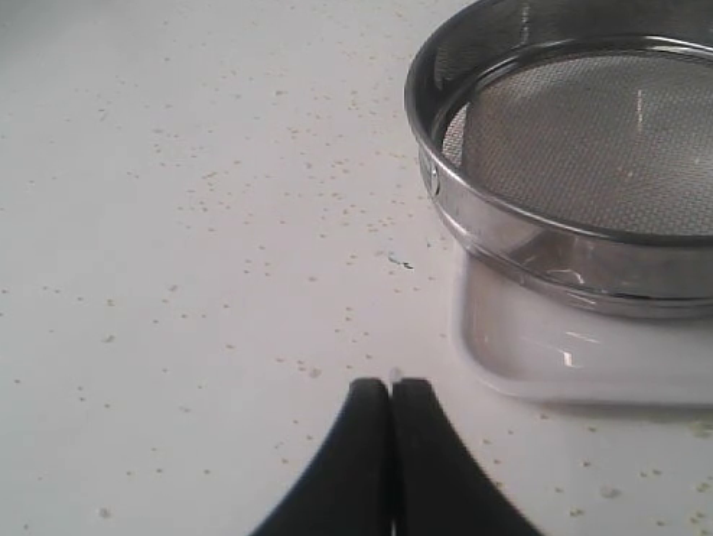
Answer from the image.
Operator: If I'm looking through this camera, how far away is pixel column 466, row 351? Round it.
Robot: 27cm.
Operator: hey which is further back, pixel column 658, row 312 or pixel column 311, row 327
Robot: Pixel column 311, row 327.
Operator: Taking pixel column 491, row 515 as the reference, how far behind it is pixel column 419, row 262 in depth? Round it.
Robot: 25cm.
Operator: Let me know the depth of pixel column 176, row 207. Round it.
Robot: 39cm.
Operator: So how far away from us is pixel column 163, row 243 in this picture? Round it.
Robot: 37cm.
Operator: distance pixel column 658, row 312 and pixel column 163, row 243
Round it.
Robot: 24cm.
